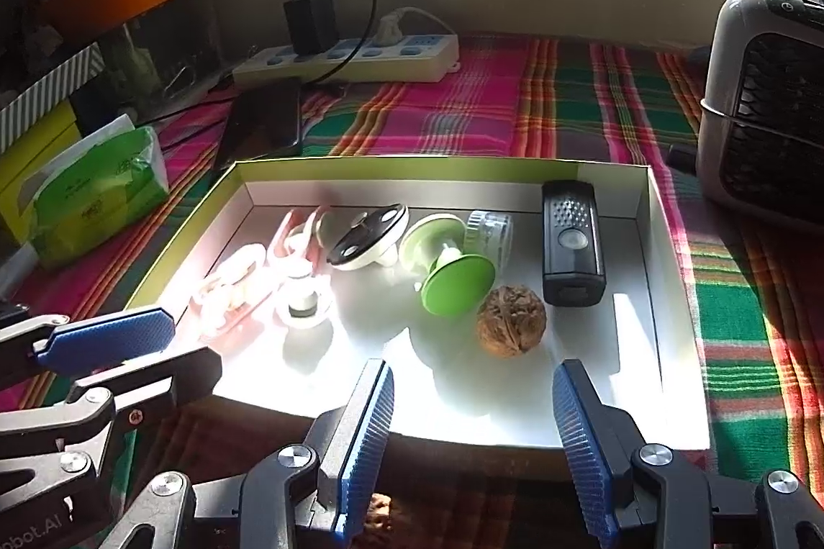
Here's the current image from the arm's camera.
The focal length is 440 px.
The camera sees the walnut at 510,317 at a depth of 16.6 cm.
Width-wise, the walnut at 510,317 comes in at 2.7 cm.
